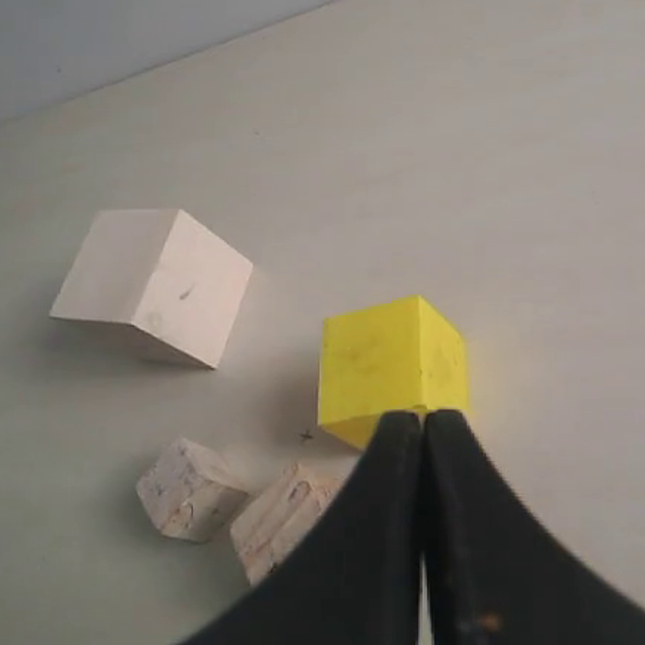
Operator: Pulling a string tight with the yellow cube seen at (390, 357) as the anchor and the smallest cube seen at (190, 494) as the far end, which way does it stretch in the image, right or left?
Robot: Left
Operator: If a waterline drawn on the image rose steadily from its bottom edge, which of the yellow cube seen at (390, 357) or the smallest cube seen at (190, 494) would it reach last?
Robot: The yellow cube
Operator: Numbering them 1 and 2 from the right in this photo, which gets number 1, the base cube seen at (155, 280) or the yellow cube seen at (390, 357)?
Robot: The yellow cube
